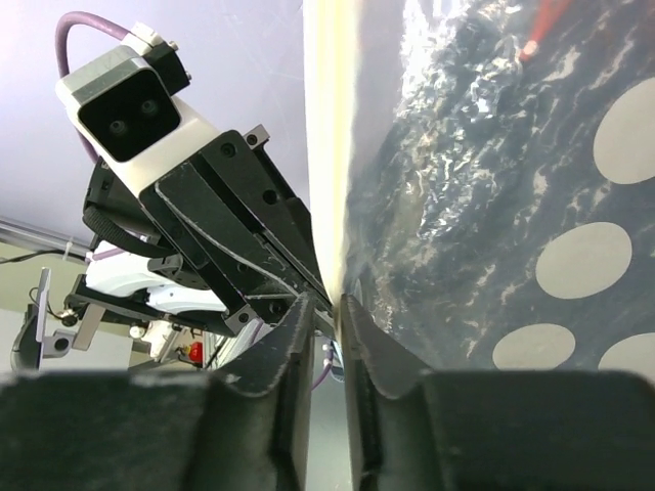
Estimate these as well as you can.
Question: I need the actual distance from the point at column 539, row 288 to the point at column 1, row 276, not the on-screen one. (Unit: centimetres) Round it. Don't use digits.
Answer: One hundred fifty-two centimetres

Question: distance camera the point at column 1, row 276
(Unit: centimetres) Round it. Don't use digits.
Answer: One hundred twenty-five centimetres

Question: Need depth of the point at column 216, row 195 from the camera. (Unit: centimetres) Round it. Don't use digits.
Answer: Nineteen centimetres

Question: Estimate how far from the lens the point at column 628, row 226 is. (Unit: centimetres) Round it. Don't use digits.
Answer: Thirty-two centimetres

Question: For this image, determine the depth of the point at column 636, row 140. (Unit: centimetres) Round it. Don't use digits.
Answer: Thirty-four centimetres

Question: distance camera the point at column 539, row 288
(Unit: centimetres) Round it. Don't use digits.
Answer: Thirty-seven centimetres

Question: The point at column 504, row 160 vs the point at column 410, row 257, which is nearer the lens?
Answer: The point at column 504, row 160

